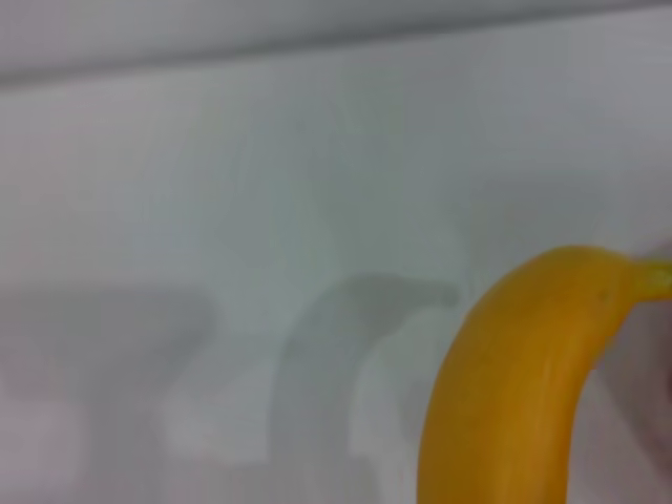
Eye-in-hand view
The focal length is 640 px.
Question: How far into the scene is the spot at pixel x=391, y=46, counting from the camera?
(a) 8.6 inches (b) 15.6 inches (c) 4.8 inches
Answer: (b)

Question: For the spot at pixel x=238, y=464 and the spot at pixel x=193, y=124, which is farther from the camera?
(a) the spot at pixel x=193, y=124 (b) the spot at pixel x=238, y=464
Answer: (a)

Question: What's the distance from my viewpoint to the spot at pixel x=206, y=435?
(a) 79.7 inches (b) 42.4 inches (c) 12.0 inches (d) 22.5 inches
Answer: (c)

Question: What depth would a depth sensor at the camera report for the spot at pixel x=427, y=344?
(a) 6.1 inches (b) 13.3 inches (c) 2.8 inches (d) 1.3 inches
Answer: (b)

